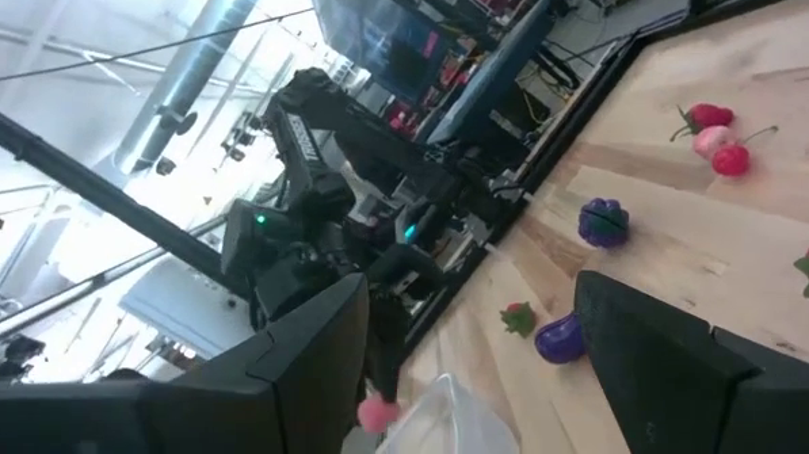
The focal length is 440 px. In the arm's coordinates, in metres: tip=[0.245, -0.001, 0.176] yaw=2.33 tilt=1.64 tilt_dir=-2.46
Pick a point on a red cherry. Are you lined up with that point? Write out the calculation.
Red cherry: pixel (732, 155)
Going straight down, the gripper lands: below the image
Gap right in the image: about 0.142 m
Gap up in the image: about 0.244 m
Image right, in the arm's axes = (cos(yaw), sin(yaw)) = (cos(2.33), sin(2.33)) = (-0.688, 0.725)
Image up, in the arm's axes = (-sin(yaw), cos(yaw)) = (-0.725, -0.688)
Move = gap right * image right + gap up * image up = 0.142 * (-0.688, 0.725) + 0.244 * (-0.725, -0.688) = (-0.275, -0.065) m
New position = tip + move = (0.245, -0.001) + (-0.275, -0.065) = (-0.030, -0.066) m
Distance to move = sqrt((-0.275)^2 + (-0.065)^2) = 0.283 m
Lined up (within 0.02 m)? 0.283 >= 0.02, so no
